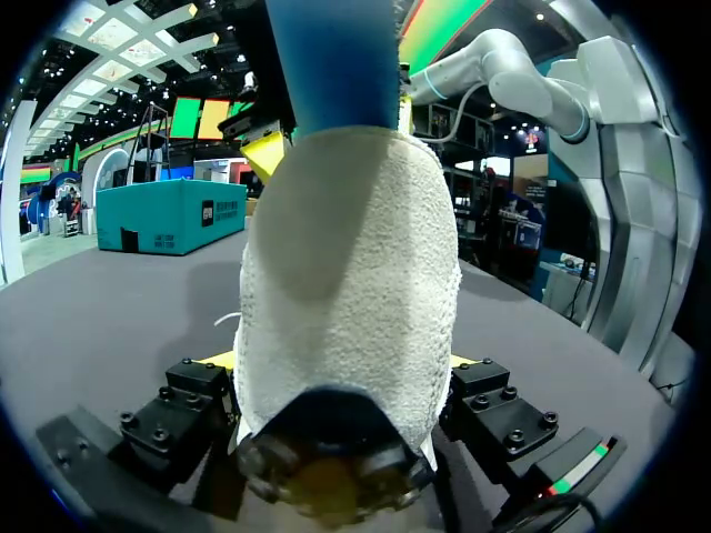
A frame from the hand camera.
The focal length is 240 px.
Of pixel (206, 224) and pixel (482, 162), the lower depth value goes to pixel (206, 224).
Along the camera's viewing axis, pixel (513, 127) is 2.46 m out.
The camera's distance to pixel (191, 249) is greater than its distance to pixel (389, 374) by 0.33 m.
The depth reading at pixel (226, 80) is 3.11 m.
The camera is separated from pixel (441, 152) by 2.28 m.
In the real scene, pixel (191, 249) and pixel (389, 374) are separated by 0.46 m, point to point.
